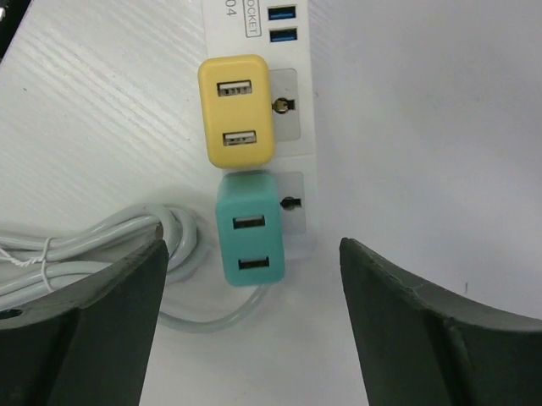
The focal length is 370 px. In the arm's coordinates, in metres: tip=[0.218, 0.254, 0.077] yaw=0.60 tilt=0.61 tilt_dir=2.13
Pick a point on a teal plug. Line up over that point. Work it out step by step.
Teal plug: pixel (248, 200)
Going straight down, the gripper lands at: (251, 245)
Error right in the picture ≈ -0.001 m
Error up in the picture ≈ 0.019 m
Picture right, in the arm's axes = (cos(yaw), sin(yaw)) = (cos(0.60), sin(0.60)) = (0.825, 0.565)
Picture up, in the arm's axes = (-sin(yaw), cos(yaw)) = (-0.565, 0.825)
Move = error right * picture right + error up * picture up = -0.001 * (0.825, 0.565) + 0.019 * (-0.565, 0.825) = (-0.012, 0.015) m
Goal = tip + move = (0.218, 0.254) + (-0.012, 0.015) = (0.206, 0.269) m
Distance to move = sqrt((-0.012)^2 + 0.015^2) = 0.019 m
Lined up already (within 0.02 m)? 0.019 < 0.02, so yes
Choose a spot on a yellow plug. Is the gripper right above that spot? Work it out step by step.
Yellow plug: pixel (234, 76)
Going straight down, the gripper lands at: (251, 245)
Error right in the picture ≈ -0.006 m
Error up in the picture ≈ 0.066 m
Picture right, in the arm's axes = (cos(yaw), sin(yaw)) = (cos(0.60), sin(0.60)) = (0.825, 0.565)
Picture up, in the arm's axes = (-sin(yaw), cos(yaw)) = (-0.565, 0.825)
Move = error right * picture right + error up * picture up = -0.006 * (0.825, 0.565) + 0.066 * (-0.565, 0.825) = (-0.042, 0.051) m
Goal = tip + move = (0.218, 0.254) + (-0.042, 0.051) = (0.176, 0.305) m
Distance to move = sqrt((-0.042)^2 + 0.051^2) = 0.066 m
Lined up (within 0.02 m)? 0.066 >= 0.02, so no
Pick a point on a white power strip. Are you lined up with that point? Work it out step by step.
White power strip: pixel (248, 29)
Going straight down, the gripper lands at: (251, 245)
Error right in the picture ≈ 0.000 m
Error up in the picture ≈ 0.088 m
Picture right, in the arm's axes = (cos(yaw), sin(yaw)) = (cos(0.60), sin(0.60)) = (0.825, 0.565)
Picture up, in the arm's axes = (-sin(yaw), cos(yaw)) = (-0.565, 0.825)
Move = error right * picture right + error up * picture up = 0.000 * (0.825, 0.565) + 0.088 * (-0.565, 0.825) = (-0.050, 0.073) m
Goal = tip + move = (0.218, 0.254) + (-0.050, 0.073) = (0.168, 0.327) m
Distance to move = sqrt((-0.050)^2 + 0.073^2) = 0.088 m
Lined up (within 0.02 m)? 0.088 >= 0.02, so no
